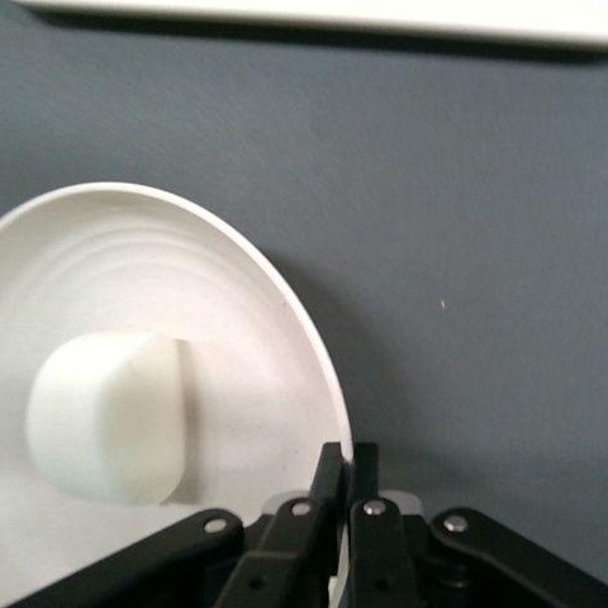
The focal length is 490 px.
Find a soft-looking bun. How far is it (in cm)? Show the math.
Position in the image: (110, 418)
Edge pixels: (105, 332), (105, 500)
Size in the image = 500 - 332 = 168 px
Real size ≈ 5.3 cm
Distance from the camera = focal length · real size / size in the image = 490 · 5.3 / 168 = 15.5 cm
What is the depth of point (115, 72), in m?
0.22
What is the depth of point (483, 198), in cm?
19.9
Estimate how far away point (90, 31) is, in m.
0.22
